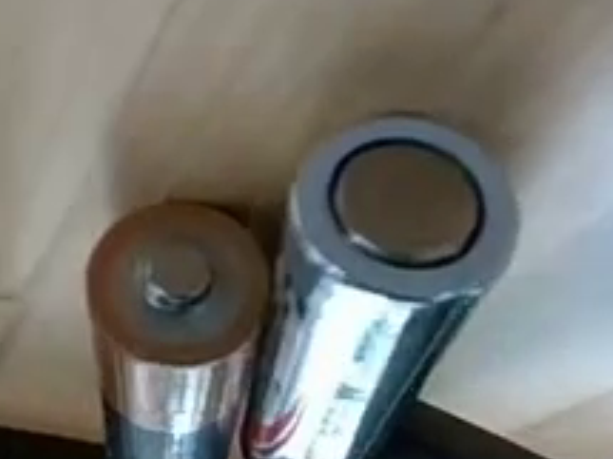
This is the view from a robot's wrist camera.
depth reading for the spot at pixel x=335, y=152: 59 mm.
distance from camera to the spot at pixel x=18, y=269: 79 mm.
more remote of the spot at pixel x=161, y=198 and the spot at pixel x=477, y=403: The spot at pixel x=477, y=403.
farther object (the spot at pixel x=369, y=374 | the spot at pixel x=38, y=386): The spot at pixel x=38, y=386.
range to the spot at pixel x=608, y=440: 115 mm.
